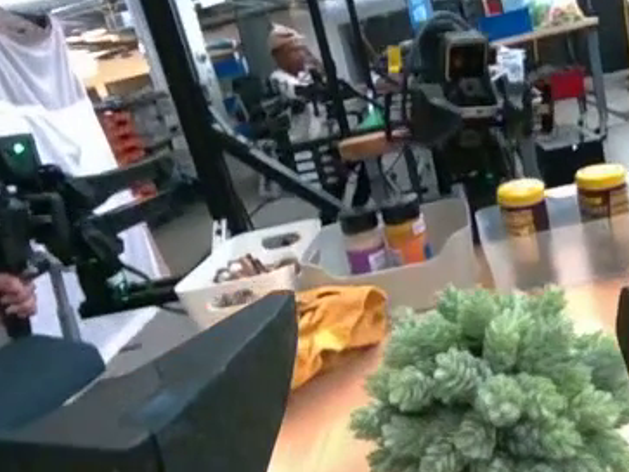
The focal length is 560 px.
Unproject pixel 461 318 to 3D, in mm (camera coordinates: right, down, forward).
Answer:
(74, 41, 278)

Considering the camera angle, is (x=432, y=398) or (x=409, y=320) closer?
(x=432, y=398)

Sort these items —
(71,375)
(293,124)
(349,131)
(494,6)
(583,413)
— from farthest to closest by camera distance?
1. (494,6)
2. (293,124)
3. (349,131)
4. (71,375)
5. (583,413)

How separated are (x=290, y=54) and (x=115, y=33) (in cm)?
187.6

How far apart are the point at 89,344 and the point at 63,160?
1895 millimetres

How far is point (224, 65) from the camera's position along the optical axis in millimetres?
4626

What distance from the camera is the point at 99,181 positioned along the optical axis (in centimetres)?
92.1

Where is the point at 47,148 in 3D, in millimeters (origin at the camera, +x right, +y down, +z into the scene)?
(-1440, -484, 3338)

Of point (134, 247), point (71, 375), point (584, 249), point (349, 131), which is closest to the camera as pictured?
point (584, 249)

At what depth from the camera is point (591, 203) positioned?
53.9 cm

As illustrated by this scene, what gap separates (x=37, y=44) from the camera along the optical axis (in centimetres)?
342.7

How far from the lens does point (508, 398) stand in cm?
23.6

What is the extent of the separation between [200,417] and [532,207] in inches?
21.30

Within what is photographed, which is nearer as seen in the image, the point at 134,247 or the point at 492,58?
the point at 492,58

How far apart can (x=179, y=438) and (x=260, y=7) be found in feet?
15.59

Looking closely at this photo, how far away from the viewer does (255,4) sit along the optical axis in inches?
175.21

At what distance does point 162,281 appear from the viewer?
0.95m

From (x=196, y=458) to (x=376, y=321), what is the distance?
0.50 metres

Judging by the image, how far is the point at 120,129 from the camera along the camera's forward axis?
4.51m

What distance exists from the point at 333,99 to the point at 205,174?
2.15 m

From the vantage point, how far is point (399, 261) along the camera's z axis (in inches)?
25.62

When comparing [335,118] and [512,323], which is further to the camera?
[335,118]

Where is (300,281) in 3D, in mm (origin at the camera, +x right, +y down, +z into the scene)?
(-13, 51, 645)
